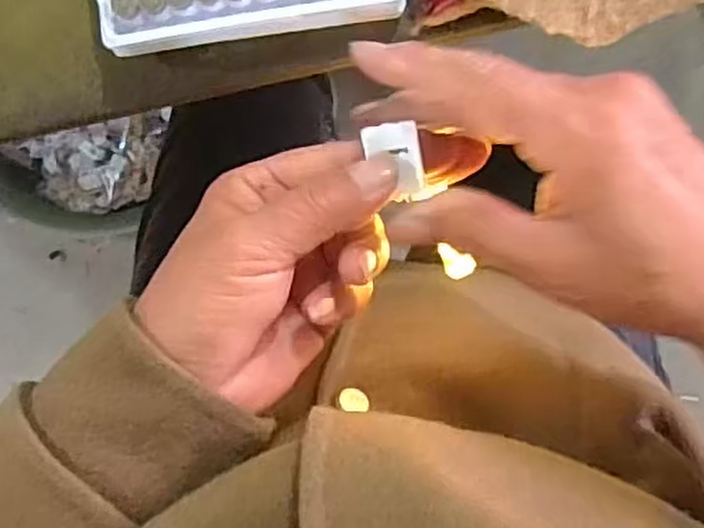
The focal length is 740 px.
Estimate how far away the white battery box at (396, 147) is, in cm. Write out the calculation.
Edges: (388, 122), (400, 199)
Physical span ≈ 2.7 cm
Span in pixels = √((400 − 388)² + (199 − 122)²) = 78 px
Distance from the camera = focal length × physical span ÷ span in pixels = 740 × 2.7 ÷ 78 = 25.6 cm
